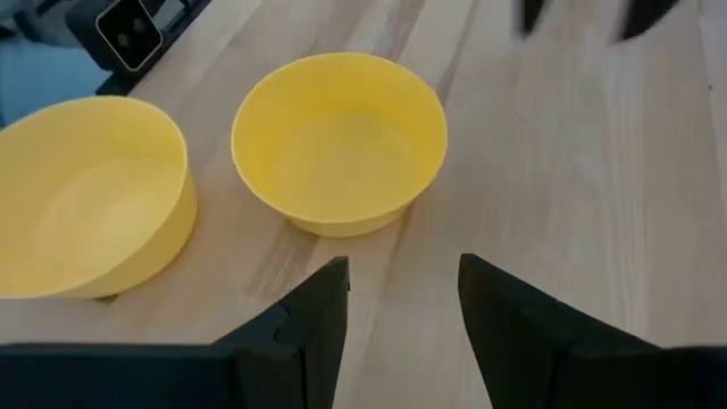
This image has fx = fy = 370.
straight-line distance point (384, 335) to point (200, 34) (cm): 29.0
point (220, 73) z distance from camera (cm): 29.2
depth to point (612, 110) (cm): 27.2
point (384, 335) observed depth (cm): 19.6
